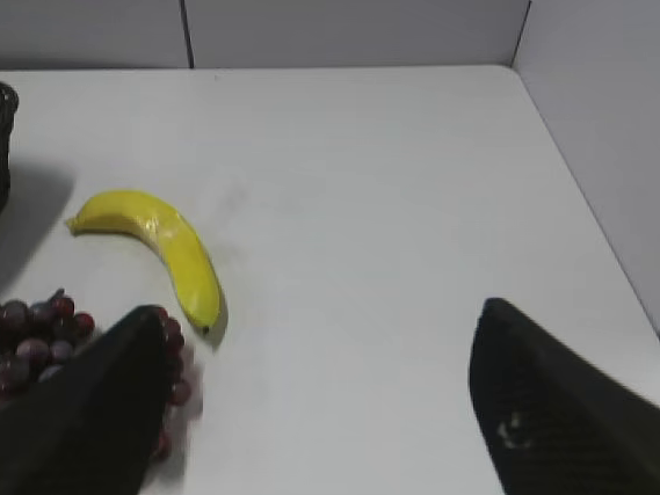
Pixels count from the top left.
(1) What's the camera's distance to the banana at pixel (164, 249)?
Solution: The banana at pixel (164, 249) sits about 47.6 centimeters away.
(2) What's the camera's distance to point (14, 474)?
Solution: Point (14, 474) sits about 6.6 centimeters away.
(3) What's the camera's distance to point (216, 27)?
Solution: Point (216, 27) sits about 69.9 centimeters away.
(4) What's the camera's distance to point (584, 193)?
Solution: Point (584, 193) sits about 57.1 centimeters away.
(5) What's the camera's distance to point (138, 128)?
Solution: Point (138, 128) sits about 65.6 centimeters away.
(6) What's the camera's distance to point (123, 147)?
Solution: Point (123, 147) sits about 63.1 centimeters away.
